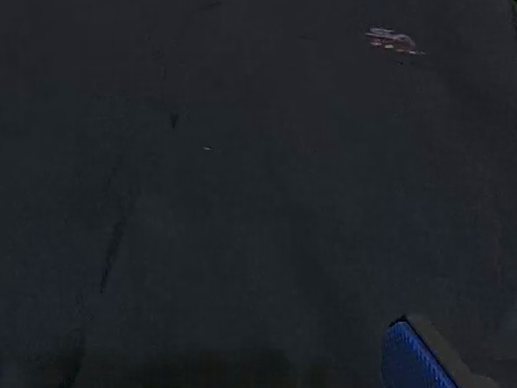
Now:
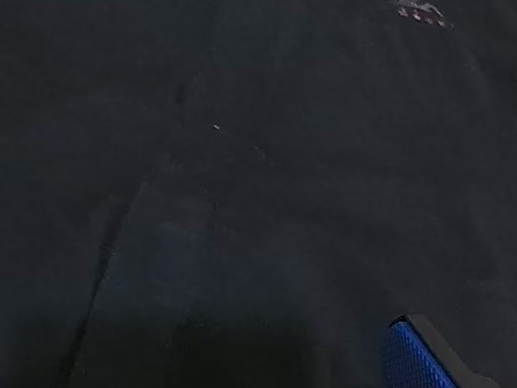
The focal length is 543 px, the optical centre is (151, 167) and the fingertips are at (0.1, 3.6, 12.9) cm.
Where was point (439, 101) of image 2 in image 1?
[406, 124]
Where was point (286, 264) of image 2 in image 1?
[264, 271]
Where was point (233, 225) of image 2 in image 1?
[216, 237]
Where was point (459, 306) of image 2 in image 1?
[421, 305]
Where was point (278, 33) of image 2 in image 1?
[260, 66]
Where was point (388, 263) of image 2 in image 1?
[358, 269]
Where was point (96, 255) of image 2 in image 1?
[98, 262]
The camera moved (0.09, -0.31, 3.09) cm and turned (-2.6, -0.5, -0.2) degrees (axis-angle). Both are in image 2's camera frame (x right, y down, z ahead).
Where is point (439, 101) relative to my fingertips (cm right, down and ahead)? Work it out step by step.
Match in image 1: (406, 124)
Lens distortion: too large to triangulate
Estimated depth: about 21.6 cm
Right of the camera: about 12.9 cm
Down from the camera: about -2.9 cm
From the fingertips = (right, down, depth) - fingertips = (12.9, -2.9, 21.6) - (0.1, 3.6, 12.9) = (12.8, -6.5, 8.7) cm
Between the fingers? no
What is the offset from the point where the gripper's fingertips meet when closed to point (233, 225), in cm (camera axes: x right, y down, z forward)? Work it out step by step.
Match in image 1: (216, 237)
Lens distortion: too large to triangulate
Estimated depth: about 16.8 cm
Right of the camera = (x - centre x) * depth / focal length = (233 - 151) * 16.8 / 543 = 2.5 cm
Down from the camera = (y - centre y) * depth / focal length = (225 - 167) * 16.8 / 543 = 1.8 cm
From the fingertips = (right, down, depth) - fingertips = (2.5, 1.8, 16.8) - (0.1, 3.6, 12.9) = (2.4, -1.8, 3.9) cm
Between the fingers? no
